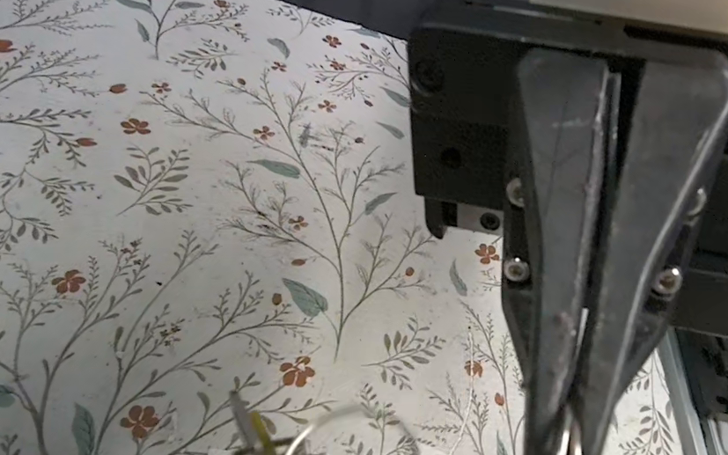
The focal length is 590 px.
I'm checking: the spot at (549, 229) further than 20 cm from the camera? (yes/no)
No
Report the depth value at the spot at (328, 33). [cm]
59.3 cm
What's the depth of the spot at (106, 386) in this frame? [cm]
33.4 cm
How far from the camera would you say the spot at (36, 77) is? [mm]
480 mm
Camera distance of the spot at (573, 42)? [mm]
127 mm
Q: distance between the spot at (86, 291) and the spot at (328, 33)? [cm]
32.0 cm
